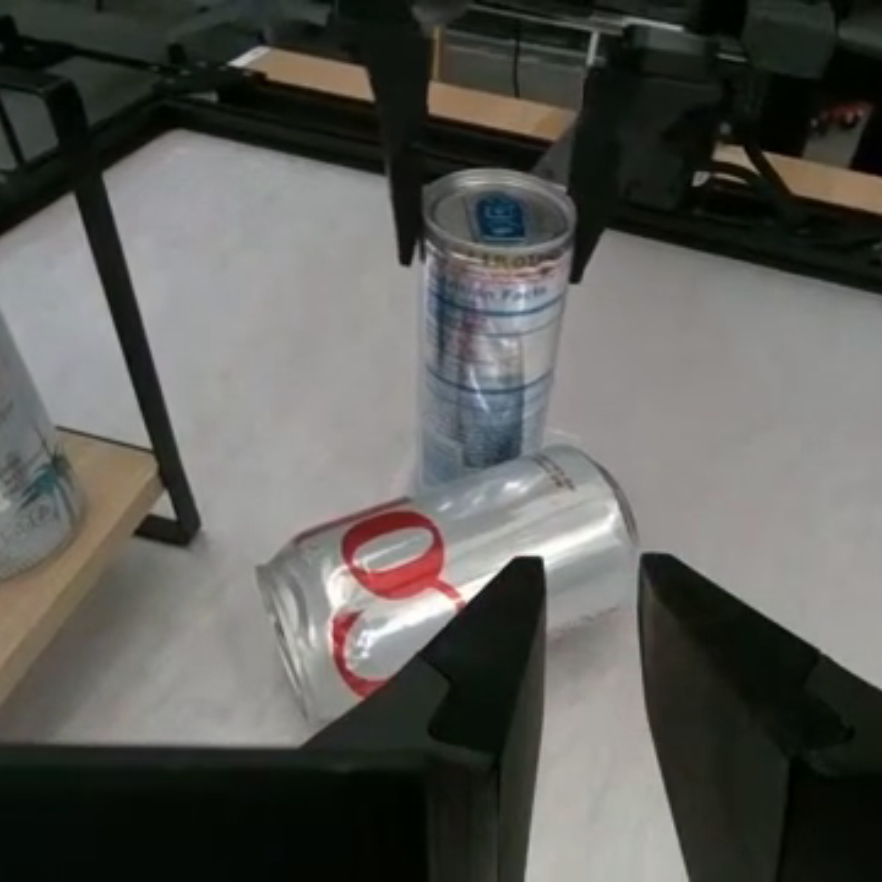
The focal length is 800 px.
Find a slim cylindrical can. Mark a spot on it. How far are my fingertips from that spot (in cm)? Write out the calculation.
Where the fingertips would meet: at (585, 587), depth: about 11.0 cm
Slim cylindrical can: at (371, 579), depth: about 24.0 cm
Ahead = object depth - fingertip depth = 24.0 - 11.0 = 13.0 cm
Right of the fingertips: about -5.3 cm
Down from the fingertips: about 2.1 cm
Total distance = sqrt(ahead^2 + right^2 + down^2) = sqrt(13.0^2 + (-5.3)^2 + 2.1^2) = 14.2 cm
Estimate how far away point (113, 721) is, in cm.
27.1
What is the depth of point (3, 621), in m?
0.243
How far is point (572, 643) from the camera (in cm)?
30.6
